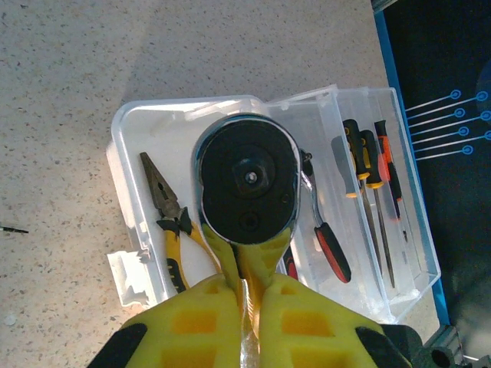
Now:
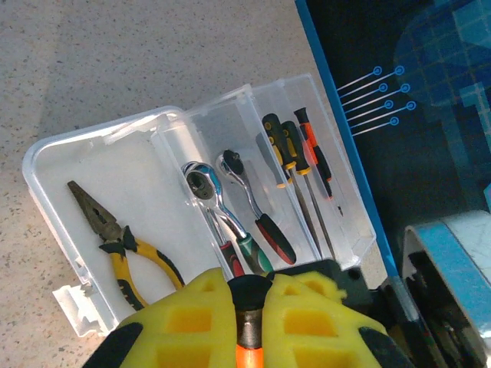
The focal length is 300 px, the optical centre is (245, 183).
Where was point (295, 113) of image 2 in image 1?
[375, 124]
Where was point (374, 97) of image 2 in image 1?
[448, 122]
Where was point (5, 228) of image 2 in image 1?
[83, 190]
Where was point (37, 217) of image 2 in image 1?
[110, 185]
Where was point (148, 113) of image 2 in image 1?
[229, 98]
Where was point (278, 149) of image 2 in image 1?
[353, 157]
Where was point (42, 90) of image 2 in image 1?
[133, 67]
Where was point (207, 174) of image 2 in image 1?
hidden
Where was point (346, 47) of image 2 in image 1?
[422, 67]
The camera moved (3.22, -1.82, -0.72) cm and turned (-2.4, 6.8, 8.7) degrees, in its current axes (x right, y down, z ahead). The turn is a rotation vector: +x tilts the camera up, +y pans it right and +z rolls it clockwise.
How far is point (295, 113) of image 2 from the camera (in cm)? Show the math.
Match in image 1: (375, 124)
Lens distortion: small
Without the rotation = (375, 124) rotated by (2.4, -6.8, -8.7) degrees = (325, 98)
Disparity in x = 325 − 295 = 30 px
Pixels from centre = 325 − 245 = 80 px
Depth = (focal length × move right − pixels from centre × move ahead) ÷ disparity = (300 × 3.22 − 80 × (-0.72)) ÷ 30 = (966 − (-57.6)) ÷ 30 = 1023.6 ÷ 30 = 34.1 cm
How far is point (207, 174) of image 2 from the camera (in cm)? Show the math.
Match in image 1: hidden, so can't triangulate
Estimated depth ≈ 25.7 cm
